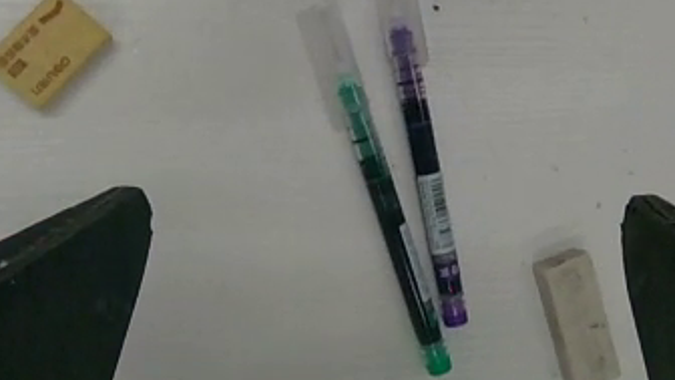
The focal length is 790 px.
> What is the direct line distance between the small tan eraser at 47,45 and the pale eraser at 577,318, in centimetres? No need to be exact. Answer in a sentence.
The distance is about 21 centimetres.
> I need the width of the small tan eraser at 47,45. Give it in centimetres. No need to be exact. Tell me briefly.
Roughly 2 centimetres.
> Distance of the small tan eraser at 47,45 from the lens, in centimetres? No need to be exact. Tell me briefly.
Around 24 centimetres.
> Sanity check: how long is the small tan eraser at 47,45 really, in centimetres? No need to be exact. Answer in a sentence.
That's around 3 centimetres.
